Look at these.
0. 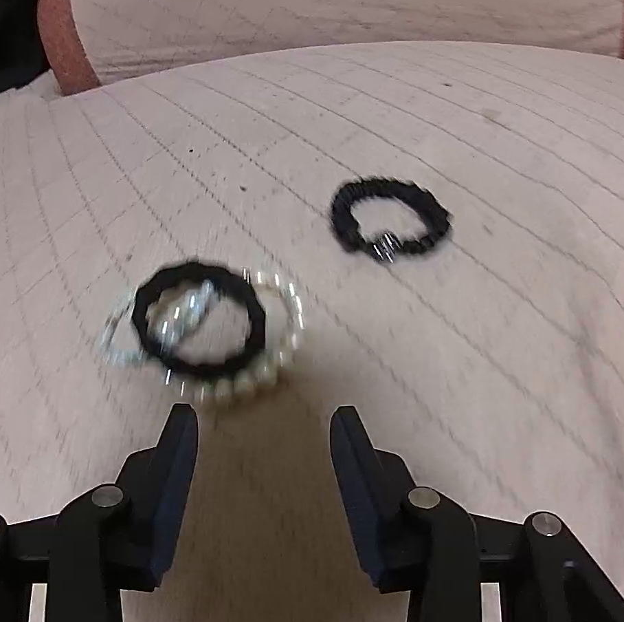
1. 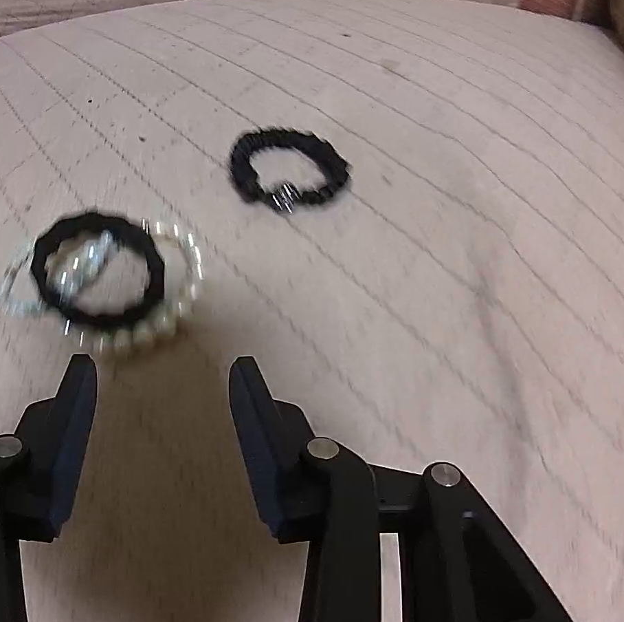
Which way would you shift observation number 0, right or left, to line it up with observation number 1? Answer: left
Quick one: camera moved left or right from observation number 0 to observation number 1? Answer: right
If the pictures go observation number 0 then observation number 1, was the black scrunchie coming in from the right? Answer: yes
